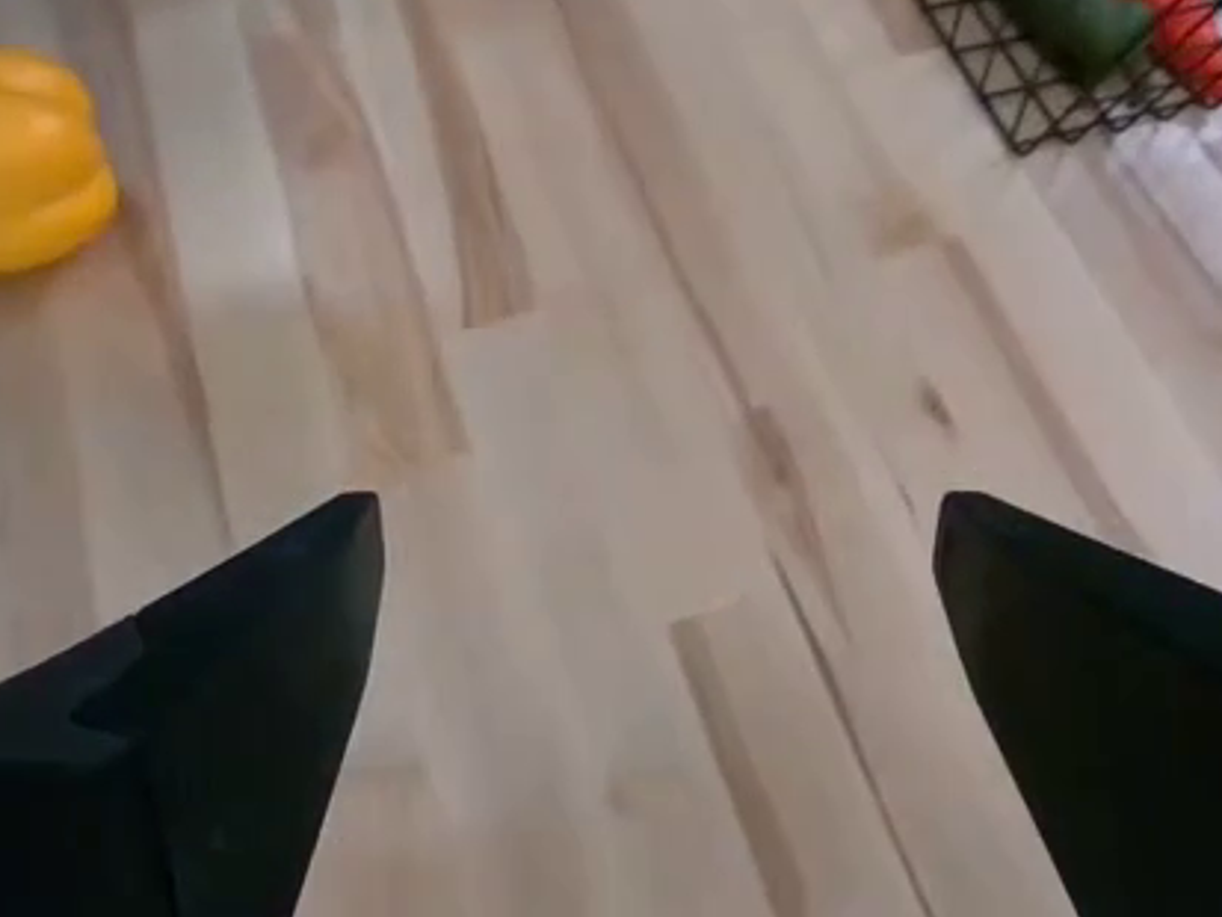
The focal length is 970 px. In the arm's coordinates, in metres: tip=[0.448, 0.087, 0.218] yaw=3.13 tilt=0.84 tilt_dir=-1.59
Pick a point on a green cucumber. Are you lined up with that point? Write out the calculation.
Green cucumber: at (1087, 28)
Going straight down, the gripper lands at: (614, 760)
Error right in the image ~ 0.210 m
Error up in the image ~ 0.299 m
Image right, in the arm's axes = (cos(yaw), sin(yaw)) = (cos(3.13), sin(3.13)) = (-1.000, 0.012)
Image up, in the arm's axes = (-sin(yaw), cos(yaw)) = (-0.012, -1.000)
Move = error right * image right + error up * image up = 0.210 * (-1.000, 0.012) + 0.299 * (-0.012, -1.000) = (-0.214, -0.296) m
Goal = tip + move = (0.448, 0.087) + (-0.214, -0.296) = (0.234, -0.209) m
Distance to move = sqrt((-0.214)**2 + (-0.296)**2) = 0.365 m
Lined up (within 0.02 m)? 0.365 >= 0.02, so no
